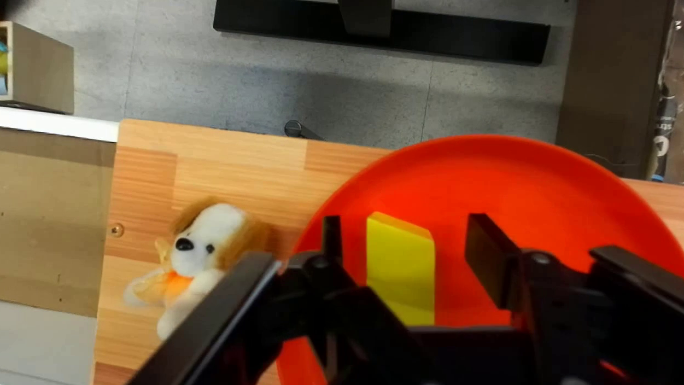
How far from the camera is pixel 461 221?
194 millimetres

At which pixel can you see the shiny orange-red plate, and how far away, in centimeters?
(544,178), 18.3 centimeters

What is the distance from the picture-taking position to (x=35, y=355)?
0.27m

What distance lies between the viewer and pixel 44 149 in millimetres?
320

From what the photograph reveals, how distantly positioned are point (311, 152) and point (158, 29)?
2.502 feet

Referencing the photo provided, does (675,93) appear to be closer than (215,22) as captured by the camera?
Yes

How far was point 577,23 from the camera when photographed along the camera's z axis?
70.3 cm

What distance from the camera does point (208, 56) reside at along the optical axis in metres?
0.80

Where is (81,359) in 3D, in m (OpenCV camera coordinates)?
(-0.178, 0.114, 0.273)

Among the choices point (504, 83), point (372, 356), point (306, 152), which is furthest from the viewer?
point (504, 83)

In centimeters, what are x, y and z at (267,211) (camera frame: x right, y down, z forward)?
(-3.9, 1.0, 21.3)

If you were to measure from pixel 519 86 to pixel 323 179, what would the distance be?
2.132 ft

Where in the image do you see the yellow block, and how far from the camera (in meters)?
[401, 266], 0.178 meters

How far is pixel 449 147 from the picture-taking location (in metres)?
0.19

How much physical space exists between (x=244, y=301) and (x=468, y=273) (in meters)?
0.13

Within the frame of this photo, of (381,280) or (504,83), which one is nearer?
(381,280)

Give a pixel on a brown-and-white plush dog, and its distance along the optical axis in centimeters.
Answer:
(199, 266), 18.3 centimeters

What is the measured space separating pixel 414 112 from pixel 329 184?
22.97 inches

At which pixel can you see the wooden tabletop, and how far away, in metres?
(255, 171), 0.213 metres

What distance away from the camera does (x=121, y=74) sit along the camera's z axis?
82.4 cm

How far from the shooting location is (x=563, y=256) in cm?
18.3
